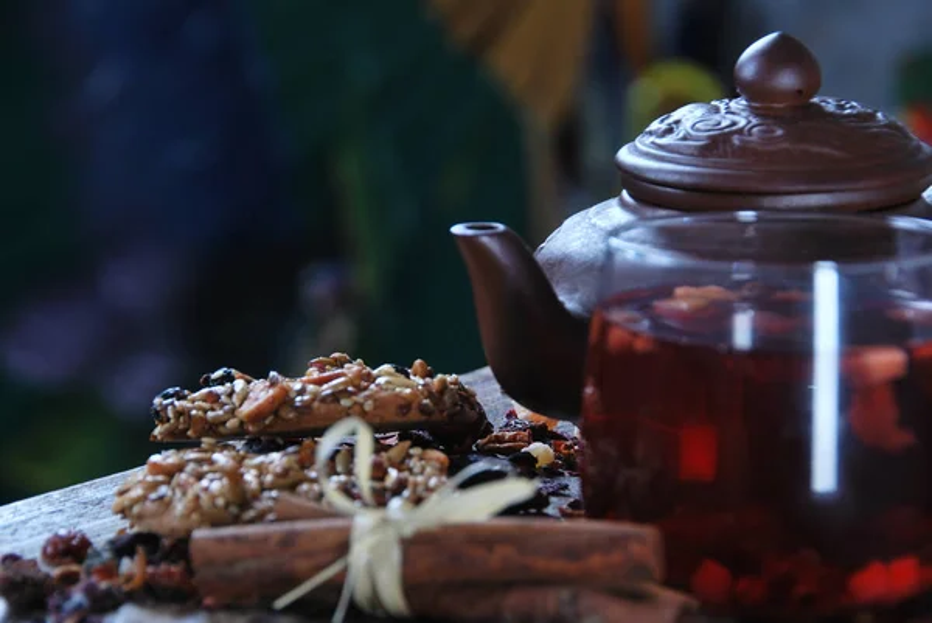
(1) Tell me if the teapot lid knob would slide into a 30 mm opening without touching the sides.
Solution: Yes
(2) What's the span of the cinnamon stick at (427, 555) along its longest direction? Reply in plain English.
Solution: The estimate for the length of the cinnamon stick at (427, 555) is 88 mm.
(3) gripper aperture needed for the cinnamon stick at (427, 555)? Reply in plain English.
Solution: The physical width of the cinnamon stick at (427, 555) comes out to 11 mm.
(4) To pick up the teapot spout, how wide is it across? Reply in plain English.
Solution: For the teapot spout, the width is 19 mm.
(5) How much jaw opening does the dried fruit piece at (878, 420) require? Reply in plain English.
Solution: Width-wise, the dried fruit piece at (878, 420) comes in at 10 mm.
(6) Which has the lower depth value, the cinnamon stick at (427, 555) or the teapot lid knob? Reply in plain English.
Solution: Comparing how far the cinnamon stick at (427, 555) and the teapot lid knob are from the camera, the nearer is the cinnamon stick.
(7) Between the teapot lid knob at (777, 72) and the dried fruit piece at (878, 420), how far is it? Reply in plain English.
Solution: Straight-line distance, the dried fruit piece at (878, 420) to the teapot lid knob at (777, 72): 100 mm.
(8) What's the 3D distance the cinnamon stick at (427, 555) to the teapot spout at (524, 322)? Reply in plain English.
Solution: The vector from the cinnamon stick at (427, 555) to the teapot spout at (524, 322) has a length of 70 mm.
